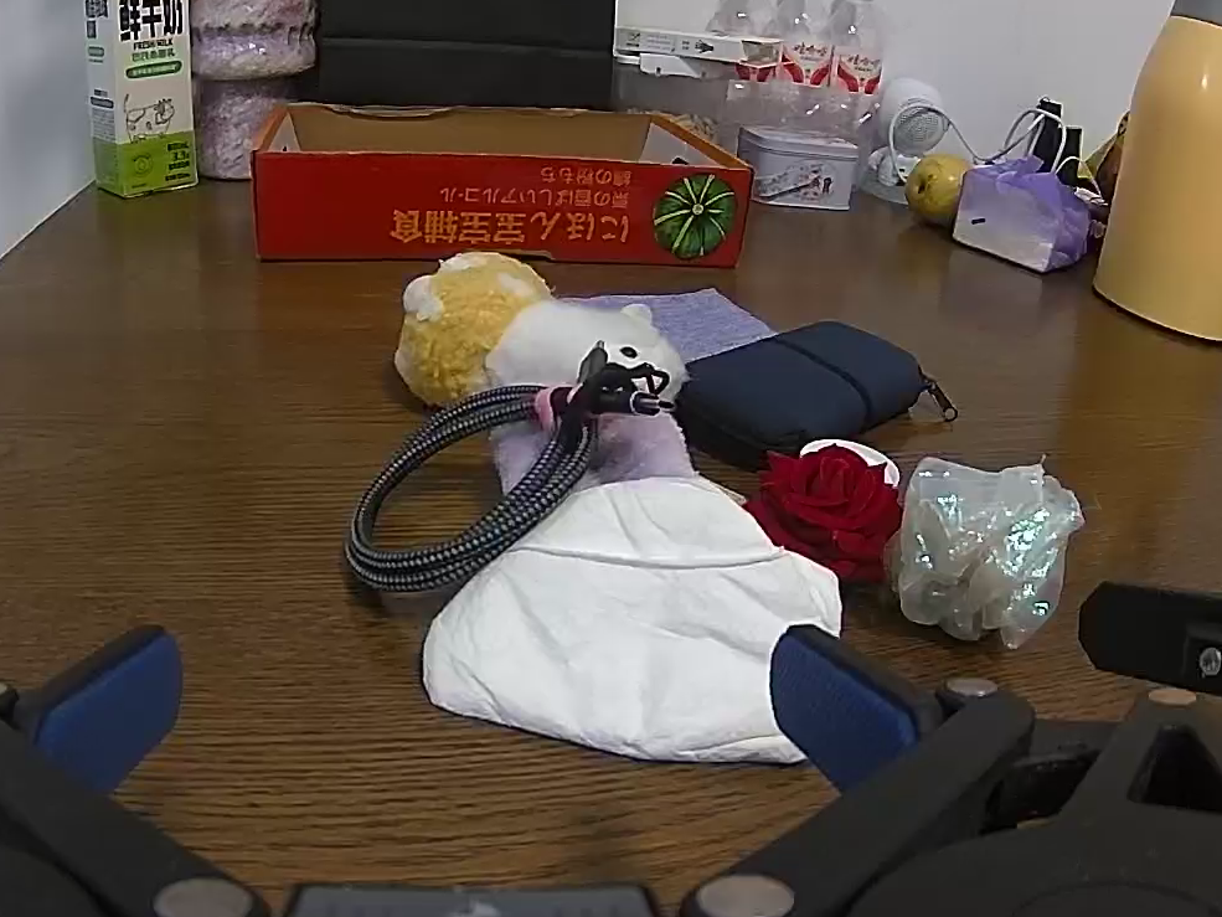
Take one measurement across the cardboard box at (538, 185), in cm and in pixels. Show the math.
True span ≈ 31.7 cm
Endpoints: (253, 180), (749, 189)
Span in the image = √((749 - 253)² + (189 - 180)²) = 496 px
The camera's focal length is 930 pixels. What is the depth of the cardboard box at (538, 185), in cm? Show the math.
Depth = focal length × true span / span in the image = 930 × 31.7 / 496 = 59.4 cm
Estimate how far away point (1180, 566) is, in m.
0.303
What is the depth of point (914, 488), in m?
0.260
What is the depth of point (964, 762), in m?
0.074
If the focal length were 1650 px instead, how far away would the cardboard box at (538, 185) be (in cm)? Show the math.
Depth = focal length × true span / span in the image = 1650 × 31.7 / 496 = 105.5 cm
